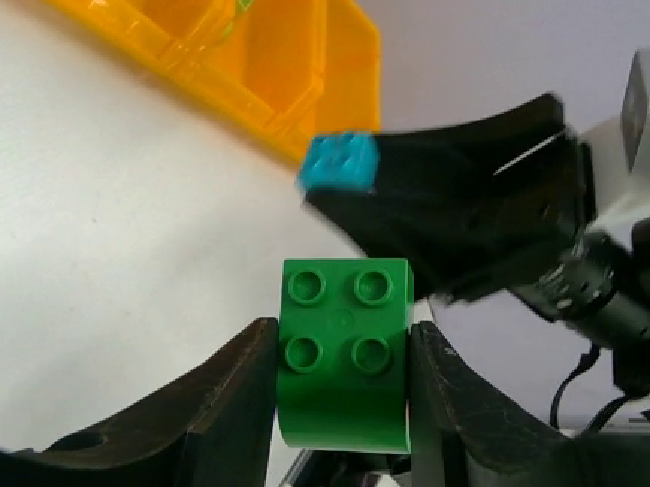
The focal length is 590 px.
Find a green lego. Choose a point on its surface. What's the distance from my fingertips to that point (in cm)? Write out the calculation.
Where the fingertips would meet: pixel (338, 332), depth ~ 14.9 cm
Green lego: pixel (344, 308), depth ~ 13.7 cm
Forward = object depth - fingertip depth = 13.7 - 14.9 = -1.2 cm
Right of the fingertips ~ 0.2 cm
Down from the fingertips ~ -0.7 cm
Distance = sqrt(forward**2 + right**2 + down**2) = sqrt((-1.2)**2 + 0.2**2 + (-0.7)**2) = 1.4 cm
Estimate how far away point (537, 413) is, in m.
0.901
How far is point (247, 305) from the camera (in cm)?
52.2
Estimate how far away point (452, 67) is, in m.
0.693
